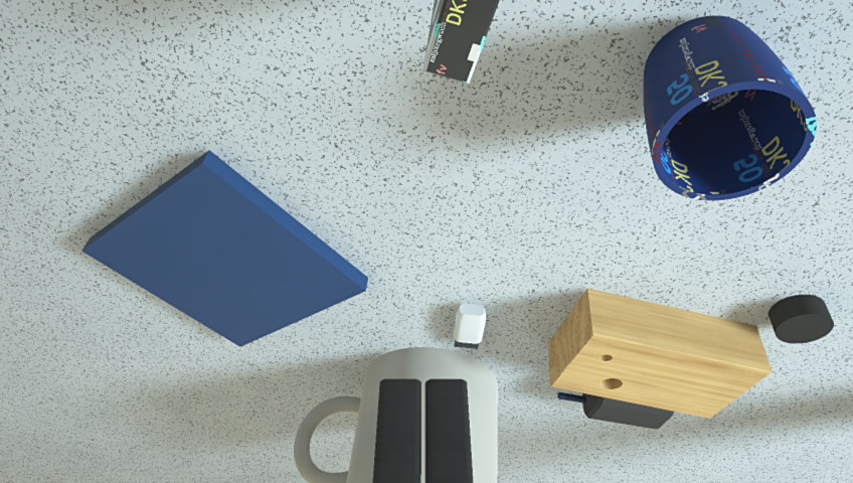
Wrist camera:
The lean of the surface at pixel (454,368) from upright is 0°.
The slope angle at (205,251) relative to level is 0°.
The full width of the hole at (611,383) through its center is 12 mm.
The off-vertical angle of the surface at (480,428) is 0°.
